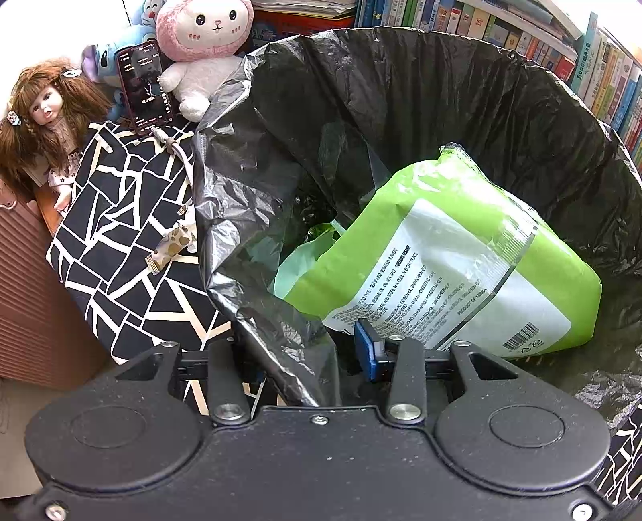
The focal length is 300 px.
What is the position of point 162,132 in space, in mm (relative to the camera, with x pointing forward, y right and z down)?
(397, -242, -191)

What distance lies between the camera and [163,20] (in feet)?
0.961

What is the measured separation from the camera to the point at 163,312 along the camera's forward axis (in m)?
0.300

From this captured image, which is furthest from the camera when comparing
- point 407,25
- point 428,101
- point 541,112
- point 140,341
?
point 407,25

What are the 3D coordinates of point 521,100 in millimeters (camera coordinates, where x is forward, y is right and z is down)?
(162, 152, -113)

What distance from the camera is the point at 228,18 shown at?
33.2 cm

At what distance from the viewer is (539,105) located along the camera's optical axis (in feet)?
0.500

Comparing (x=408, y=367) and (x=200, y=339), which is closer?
(x=408, y=367)

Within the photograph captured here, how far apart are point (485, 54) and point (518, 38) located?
263mm

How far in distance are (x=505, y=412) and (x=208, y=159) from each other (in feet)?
0.434

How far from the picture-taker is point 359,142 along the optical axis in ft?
0.734

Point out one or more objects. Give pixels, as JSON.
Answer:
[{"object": "black bin liner", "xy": [281, 225]}]

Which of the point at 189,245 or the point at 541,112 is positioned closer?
the point at 541,112

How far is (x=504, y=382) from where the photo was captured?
0.212 feet

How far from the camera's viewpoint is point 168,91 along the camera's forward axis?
1.296ft

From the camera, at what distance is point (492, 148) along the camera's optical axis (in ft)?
0.660

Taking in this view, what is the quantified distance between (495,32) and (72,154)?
70.4 cm

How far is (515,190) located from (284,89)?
0.642 ft
